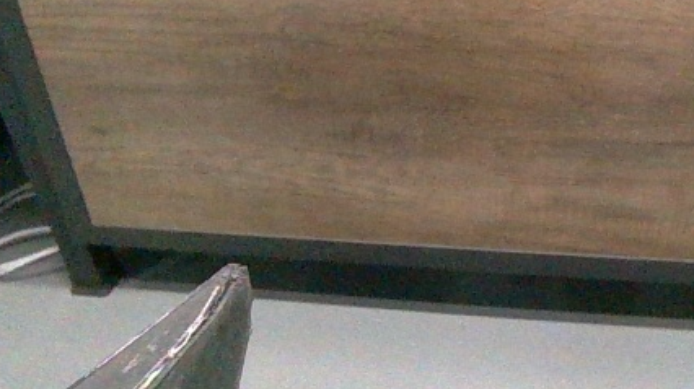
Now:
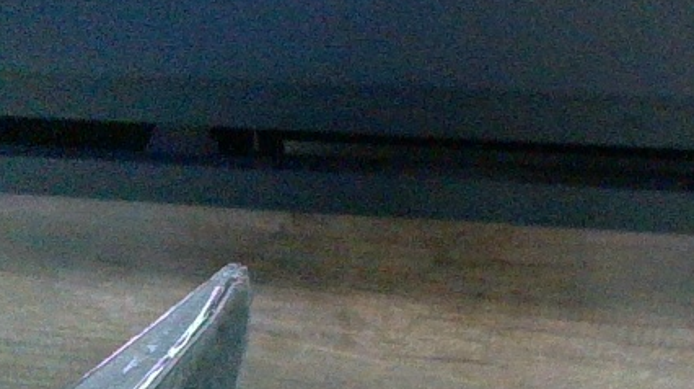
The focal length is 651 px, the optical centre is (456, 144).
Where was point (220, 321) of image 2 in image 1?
on the gripper
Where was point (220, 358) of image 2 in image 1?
on the gripper
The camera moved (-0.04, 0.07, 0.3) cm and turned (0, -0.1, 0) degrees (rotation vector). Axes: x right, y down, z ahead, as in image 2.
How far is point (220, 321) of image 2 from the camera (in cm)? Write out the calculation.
Same point in image 1: it moves with the camera, so can't triangulate
Depth ~ 8.9 cm
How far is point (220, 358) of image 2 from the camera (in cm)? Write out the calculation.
Same point in image 1: it moves with the camera, so can't triangulate
Depth ~ 8.9 cm
